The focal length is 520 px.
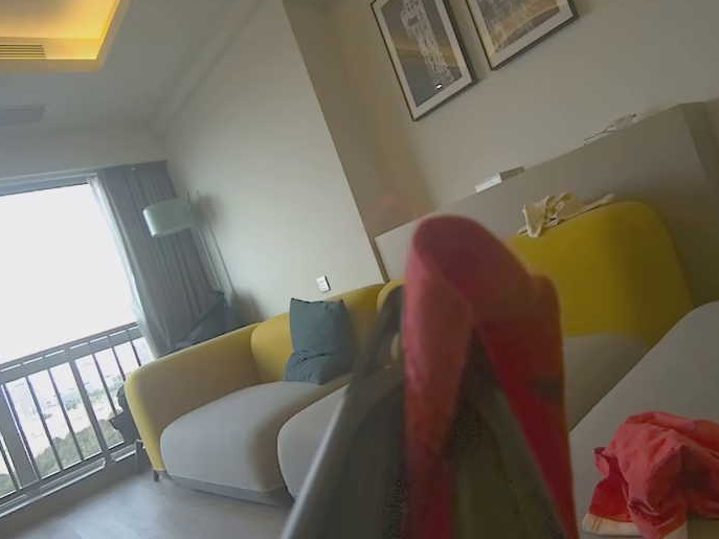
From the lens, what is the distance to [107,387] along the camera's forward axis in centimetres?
344.2

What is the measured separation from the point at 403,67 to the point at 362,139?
389 millimetres

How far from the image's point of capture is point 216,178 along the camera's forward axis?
324.6cm

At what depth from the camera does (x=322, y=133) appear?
2387 mm

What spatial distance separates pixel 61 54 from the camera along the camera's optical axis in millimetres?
2683

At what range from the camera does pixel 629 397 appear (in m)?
0.821

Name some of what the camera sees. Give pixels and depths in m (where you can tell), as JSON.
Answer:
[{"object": "red garment", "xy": [672, 479], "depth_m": 0.482}, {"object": "yellow-backed sofa", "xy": [243, 391]}]

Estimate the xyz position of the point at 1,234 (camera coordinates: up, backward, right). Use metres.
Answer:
(0.208, -3.270, -2.079)

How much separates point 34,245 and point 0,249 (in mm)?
165

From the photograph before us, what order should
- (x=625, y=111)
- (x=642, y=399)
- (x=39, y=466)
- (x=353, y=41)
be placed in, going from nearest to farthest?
(x=642, y=399) → (x=625, y=111) → (x=353, y=41) → (x=39, y=466)

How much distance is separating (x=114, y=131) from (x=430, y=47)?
7.724 ft

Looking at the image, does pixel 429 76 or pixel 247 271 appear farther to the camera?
pixel 247 271

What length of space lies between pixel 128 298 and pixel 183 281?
359mm

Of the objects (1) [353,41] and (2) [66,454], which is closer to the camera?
(1) [353,41]

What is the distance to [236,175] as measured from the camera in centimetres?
306.2

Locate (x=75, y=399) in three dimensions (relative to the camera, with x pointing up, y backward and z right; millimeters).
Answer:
(-769, -3345, -1674)

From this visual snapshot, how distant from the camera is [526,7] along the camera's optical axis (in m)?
1.746

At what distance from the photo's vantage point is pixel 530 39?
5.781 feet
